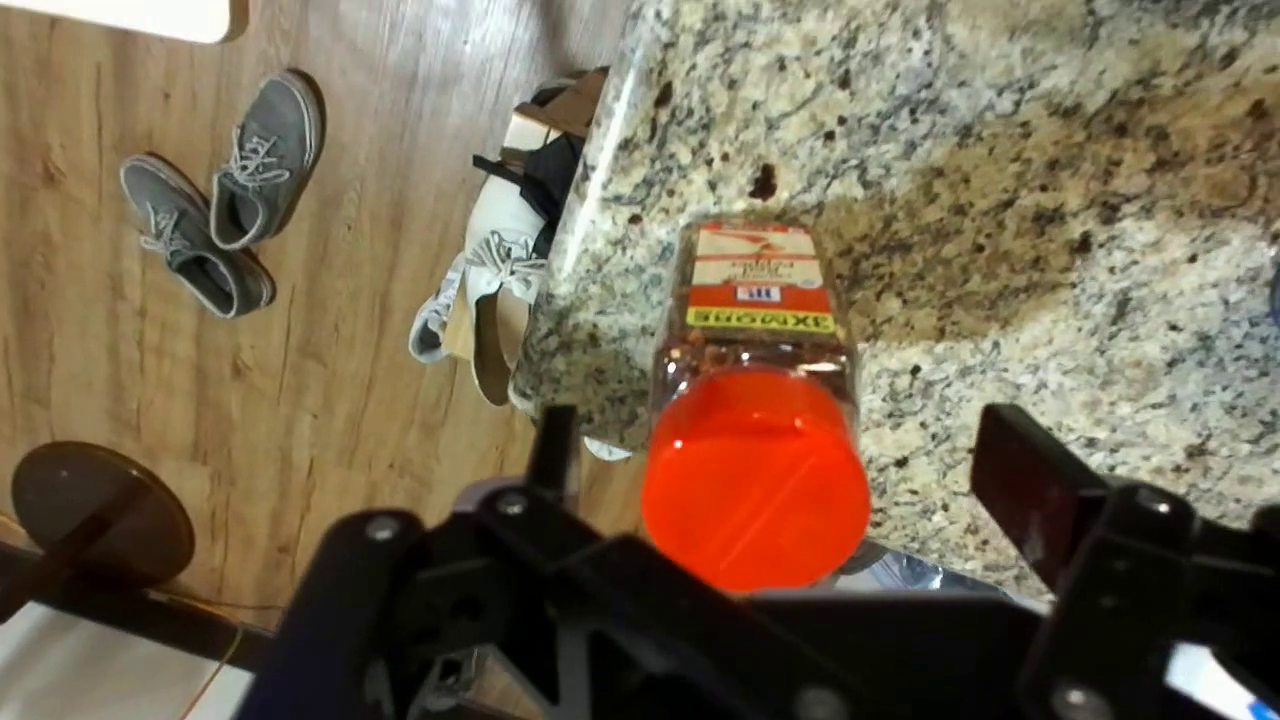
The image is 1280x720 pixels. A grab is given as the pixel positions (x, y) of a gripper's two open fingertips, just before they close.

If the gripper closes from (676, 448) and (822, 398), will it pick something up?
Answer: No

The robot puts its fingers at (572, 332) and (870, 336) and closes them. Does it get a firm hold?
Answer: No

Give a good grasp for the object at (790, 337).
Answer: [[612, 420], [894, 439]]

